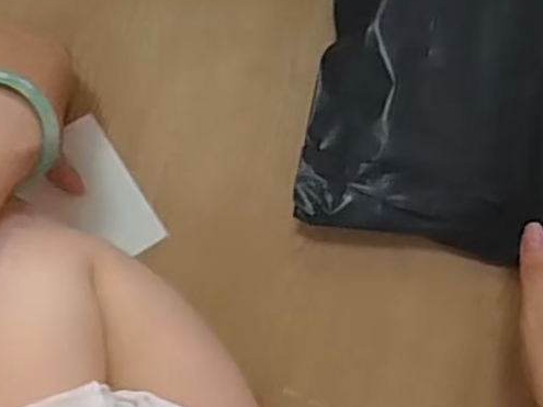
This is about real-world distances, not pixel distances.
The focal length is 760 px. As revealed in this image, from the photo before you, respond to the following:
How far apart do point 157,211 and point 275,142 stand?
9.4cm

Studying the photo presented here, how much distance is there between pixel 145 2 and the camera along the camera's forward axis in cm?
55.4

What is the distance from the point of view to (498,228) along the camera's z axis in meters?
0.492

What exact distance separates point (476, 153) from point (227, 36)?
196 mm

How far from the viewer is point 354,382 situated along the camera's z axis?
20.20 inches

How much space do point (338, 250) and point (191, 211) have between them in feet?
0.344

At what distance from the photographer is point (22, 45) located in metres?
0.467

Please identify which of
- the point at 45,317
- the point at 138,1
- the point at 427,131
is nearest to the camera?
the point at 45,317

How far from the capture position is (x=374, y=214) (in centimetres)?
49.1

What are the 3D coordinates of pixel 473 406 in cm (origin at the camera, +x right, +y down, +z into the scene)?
(13.9, 14.0, 50.8)

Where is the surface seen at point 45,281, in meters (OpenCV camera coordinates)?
(-0.112, 0.039, 0.394)

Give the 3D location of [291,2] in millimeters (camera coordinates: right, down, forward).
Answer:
(15, -144, 550)

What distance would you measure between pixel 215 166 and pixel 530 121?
219mm

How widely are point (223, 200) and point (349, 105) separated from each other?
0.111m

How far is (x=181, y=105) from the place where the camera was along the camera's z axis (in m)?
0.544

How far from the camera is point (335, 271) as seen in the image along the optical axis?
0.522 m

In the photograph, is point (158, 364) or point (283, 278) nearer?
point (158, 364)

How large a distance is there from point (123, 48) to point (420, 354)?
0.977ft

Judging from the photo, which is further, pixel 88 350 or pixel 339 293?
pixel 339 293

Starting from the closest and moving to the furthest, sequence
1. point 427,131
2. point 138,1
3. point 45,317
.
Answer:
point 45,317 < point 427,131 < point 138,1

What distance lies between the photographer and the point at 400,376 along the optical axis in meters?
0.512

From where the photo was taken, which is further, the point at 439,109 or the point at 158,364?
the point at 439,109

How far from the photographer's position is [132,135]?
21.27 inches
